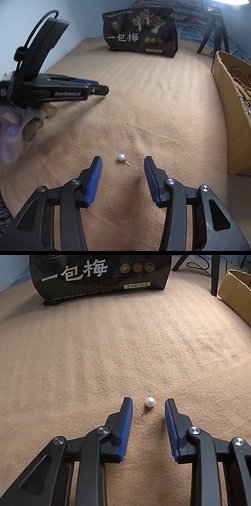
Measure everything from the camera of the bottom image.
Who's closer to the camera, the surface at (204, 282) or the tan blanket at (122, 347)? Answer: tan blanket at (122, 347)
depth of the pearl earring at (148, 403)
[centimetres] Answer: 13.1
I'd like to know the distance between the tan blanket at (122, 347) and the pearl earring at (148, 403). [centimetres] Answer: 7.1
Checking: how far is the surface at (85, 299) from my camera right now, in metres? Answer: 0.216
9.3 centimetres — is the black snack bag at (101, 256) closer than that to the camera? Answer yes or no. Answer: No
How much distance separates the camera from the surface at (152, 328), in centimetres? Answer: 17.8
